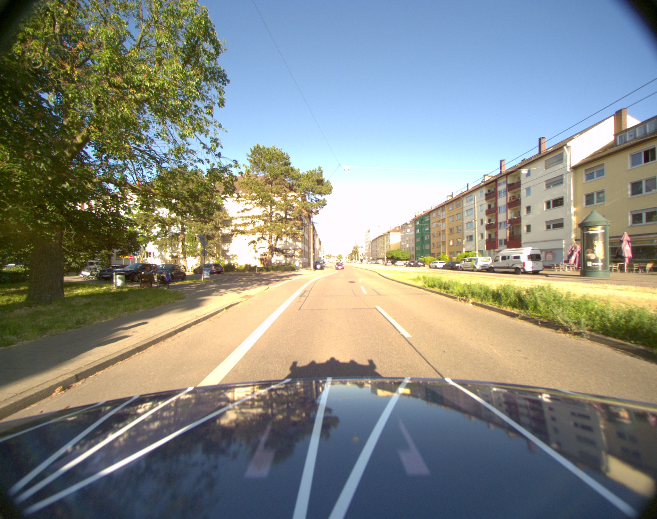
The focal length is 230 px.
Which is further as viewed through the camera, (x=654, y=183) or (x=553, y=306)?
(x=654, y=183)

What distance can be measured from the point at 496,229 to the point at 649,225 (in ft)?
69.6

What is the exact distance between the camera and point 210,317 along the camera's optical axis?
22.5ft

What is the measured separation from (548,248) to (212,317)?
41.5 meters

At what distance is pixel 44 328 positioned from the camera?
5.25 m

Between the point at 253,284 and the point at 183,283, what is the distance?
5.26 m

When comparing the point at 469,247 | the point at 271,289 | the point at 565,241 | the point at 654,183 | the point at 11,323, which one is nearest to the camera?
the point at 11,323

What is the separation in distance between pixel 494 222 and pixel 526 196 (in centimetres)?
718

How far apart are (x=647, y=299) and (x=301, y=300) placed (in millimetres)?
11996

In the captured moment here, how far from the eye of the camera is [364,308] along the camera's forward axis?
790 cm

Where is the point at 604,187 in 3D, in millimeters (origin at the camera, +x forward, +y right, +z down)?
(25069, 29812, -8065)

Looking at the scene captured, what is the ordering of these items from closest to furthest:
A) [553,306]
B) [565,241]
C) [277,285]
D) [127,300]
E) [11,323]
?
[553,306] → [11,323] → [127,300] → [277,285] → [565,241]

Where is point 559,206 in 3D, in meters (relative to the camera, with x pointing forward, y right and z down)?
(29.56, 29.45, -7.10)

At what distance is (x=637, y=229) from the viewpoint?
22.4 metres

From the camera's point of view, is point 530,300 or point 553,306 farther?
point 530,300

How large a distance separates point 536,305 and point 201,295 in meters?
12.5

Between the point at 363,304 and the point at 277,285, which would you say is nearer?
the point at 363,304

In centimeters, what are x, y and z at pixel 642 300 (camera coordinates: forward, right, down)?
(715, 970, 119)

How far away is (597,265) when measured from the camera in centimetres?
1803

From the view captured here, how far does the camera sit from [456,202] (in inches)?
2092

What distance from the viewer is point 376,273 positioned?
27.1 meters

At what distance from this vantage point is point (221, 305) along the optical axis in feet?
28.2

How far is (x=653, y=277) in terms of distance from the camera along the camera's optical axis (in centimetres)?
1725
